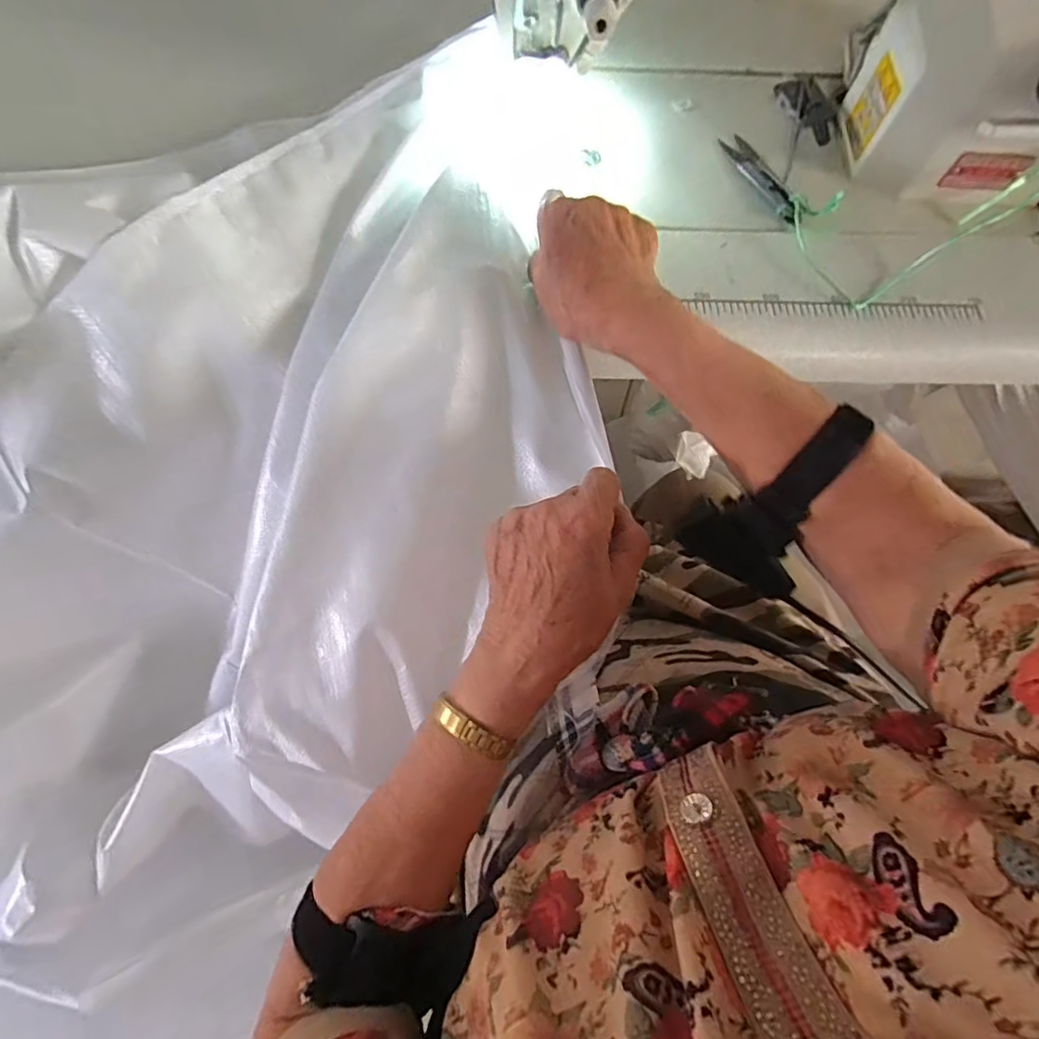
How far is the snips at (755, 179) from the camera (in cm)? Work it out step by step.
Edges: (720, 139), (795, 225)
Physical size ≈ 8.7 cm
Size in the image = √((795 - 720)² + (225 - 139)²) = 114 px
Focal length ≈ 550 px
Depth = focal length · physical size / size in the image = 550 · 8.7 / 114 = 42.0 cm
